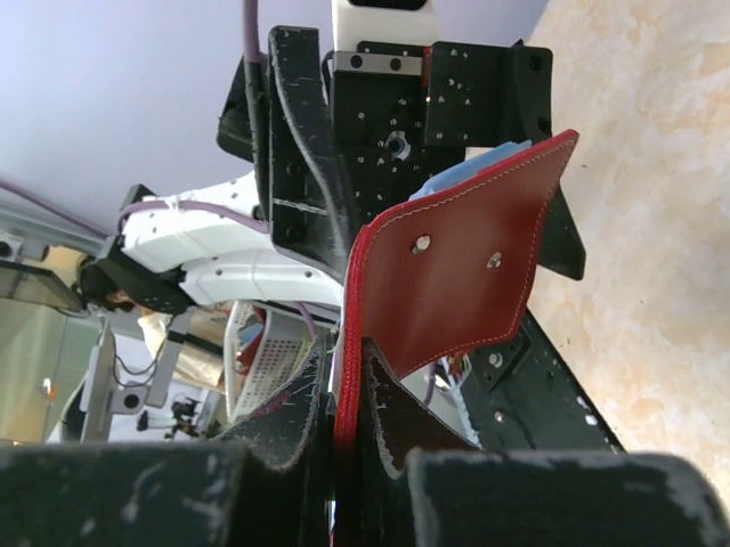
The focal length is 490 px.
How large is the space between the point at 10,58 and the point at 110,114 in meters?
0.131

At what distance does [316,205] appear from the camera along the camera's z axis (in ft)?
0.722

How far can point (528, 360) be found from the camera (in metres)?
0.442

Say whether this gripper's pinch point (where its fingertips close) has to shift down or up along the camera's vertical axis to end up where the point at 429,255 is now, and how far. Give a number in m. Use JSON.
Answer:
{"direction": "up", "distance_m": 0.027}

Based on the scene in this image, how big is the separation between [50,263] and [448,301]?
0.799 metres

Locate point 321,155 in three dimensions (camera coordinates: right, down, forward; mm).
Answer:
(-18, -48, 199)

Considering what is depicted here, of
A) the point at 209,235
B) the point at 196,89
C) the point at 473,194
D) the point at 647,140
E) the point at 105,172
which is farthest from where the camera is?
the point at 105,172

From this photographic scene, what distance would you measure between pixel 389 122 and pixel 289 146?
0.058 m

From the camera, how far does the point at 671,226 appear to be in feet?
1.140

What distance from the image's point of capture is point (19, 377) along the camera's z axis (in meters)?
3.962

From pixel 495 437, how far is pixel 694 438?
7.08 inches

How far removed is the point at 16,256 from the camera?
2.432ft

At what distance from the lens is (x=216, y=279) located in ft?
1.680

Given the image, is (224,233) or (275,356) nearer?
(224,233)

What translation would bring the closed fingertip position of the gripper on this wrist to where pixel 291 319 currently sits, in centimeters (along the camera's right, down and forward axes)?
(-13.0, 6.3, 75.3)

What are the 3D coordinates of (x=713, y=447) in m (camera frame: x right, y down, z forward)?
(0.196, 0.098, 0.275)

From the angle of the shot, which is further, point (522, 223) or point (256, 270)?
point (256, 270)

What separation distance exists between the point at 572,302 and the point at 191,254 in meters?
0.350

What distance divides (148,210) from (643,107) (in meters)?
0.456

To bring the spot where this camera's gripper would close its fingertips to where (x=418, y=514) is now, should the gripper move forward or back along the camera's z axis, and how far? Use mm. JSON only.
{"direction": "back", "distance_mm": 117}

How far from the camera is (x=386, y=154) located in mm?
250

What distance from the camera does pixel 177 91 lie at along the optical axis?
67.9 centimetres

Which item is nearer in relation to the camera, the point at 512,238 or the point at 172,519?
the point at 172,519

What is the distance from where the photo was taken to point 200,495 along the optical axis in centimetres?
3.2

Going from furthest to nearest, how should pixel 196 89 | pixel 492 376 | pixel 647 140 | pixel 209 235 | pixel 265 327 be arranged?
pixel 265 327 → pixel 196 89 → pixel 492 376 → pixel 209 235 → pixel 647 140

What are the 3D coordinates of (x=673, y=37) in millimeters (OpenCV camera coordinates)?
(252, -194, 401)

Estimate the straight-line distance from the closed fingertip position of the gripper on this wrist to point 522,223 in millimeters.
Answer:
72
